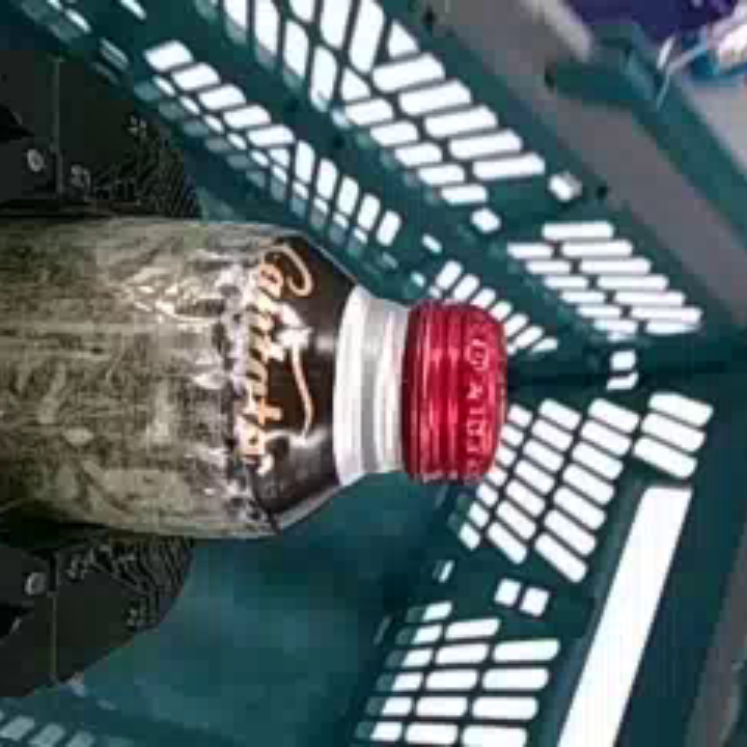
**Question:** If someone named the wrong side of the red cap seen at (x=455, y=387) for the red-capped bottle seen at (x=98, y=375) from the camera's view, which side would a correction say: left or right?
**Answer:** Left

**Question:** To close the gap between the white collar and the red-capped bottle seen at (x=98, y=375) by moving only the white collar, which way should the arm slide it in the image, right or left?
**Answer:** Left

